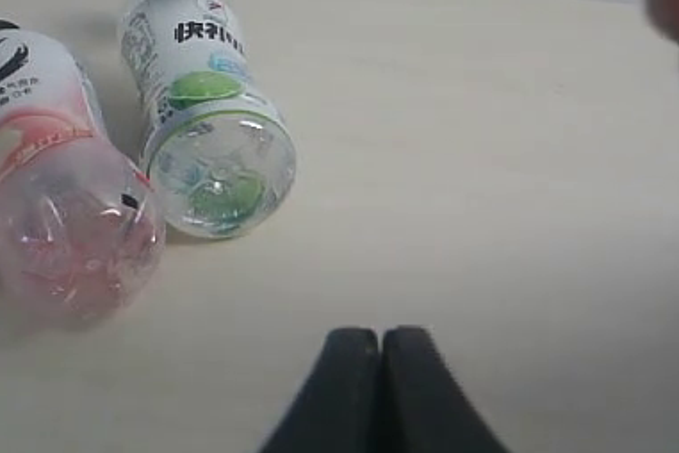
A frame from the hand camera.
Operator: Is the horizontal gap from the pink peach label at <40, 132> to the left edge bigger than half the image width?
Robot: No
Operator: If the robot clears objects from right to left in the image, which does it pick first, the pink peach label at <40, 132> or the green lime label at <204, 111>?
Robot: The green lime label
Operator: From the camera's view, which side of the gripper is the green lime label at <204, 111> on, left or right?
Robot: Left
